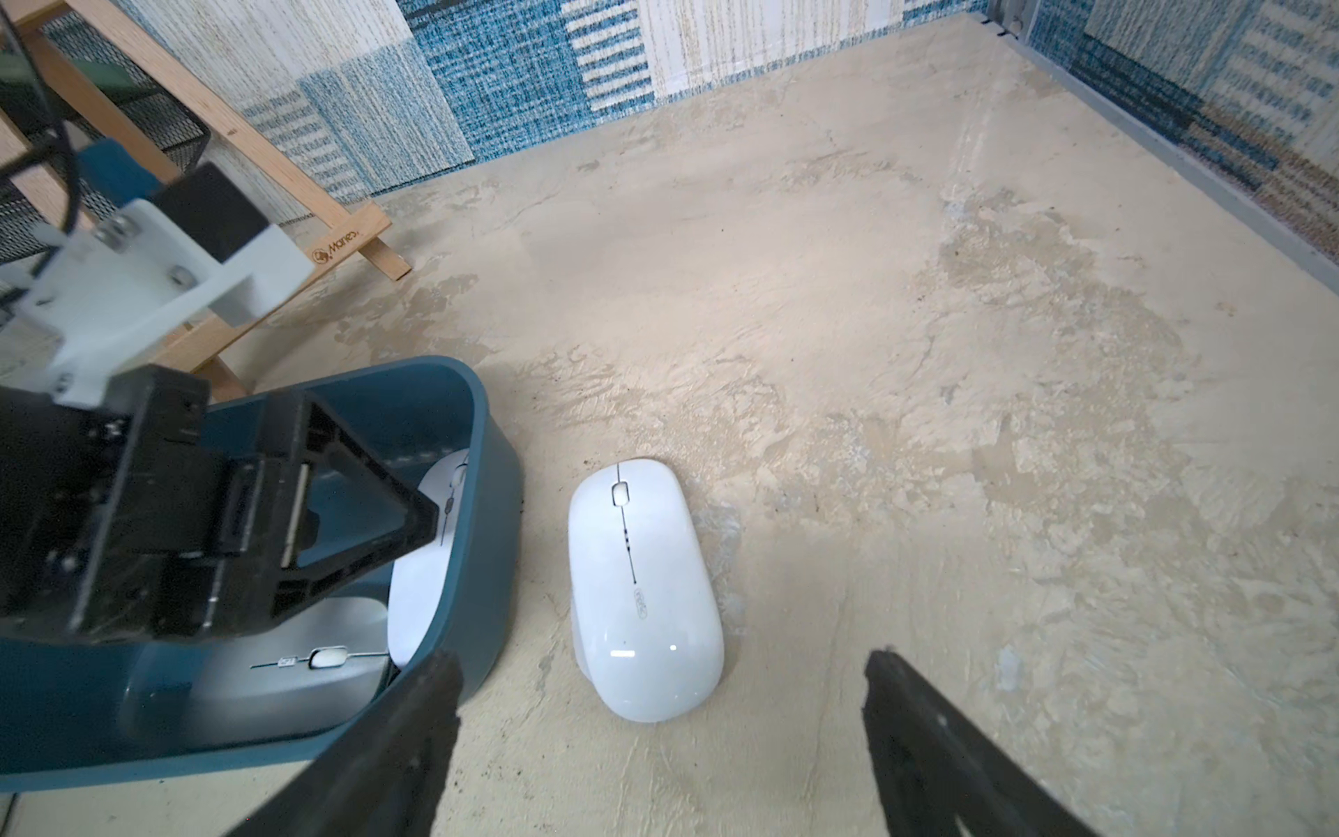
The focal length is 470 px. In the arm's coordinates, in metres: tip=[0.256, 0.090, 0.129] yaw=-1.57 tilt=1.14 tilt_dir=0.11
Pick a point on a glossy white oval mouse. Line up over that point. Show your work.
Glossy white oval mouse: at (642, 586)
Spot straight below the gripper: (733, 744)
Error right in the picture ≈ -0.029 m
Error up in the picture ≈ 0.048 m
Picture right, in the arm's axes = (cos(yaw), sin(yaw)) = (cos(-1.57), sin(-1.57)) = (0.001, -1.000)
Picture up, in the arm's axes = (-sin(yaw), cos(yaw)) = (1.000, 0.001)
Move = error right · picture right + error up · picture up = -0.029 · (0.001, -1.000) + 0.048 · (1.000, 0.001) = (0.048, 0.029) m
Target = tip + move = (0.256, 0.090) + (0.048, 0.029) = (0.304, 0.119) m
Distance to move = √(0.048² + 0.029²) = 0.056 m
Lined up before moving (within 0.02 m)? 0.056 ≥ 0.02, so no
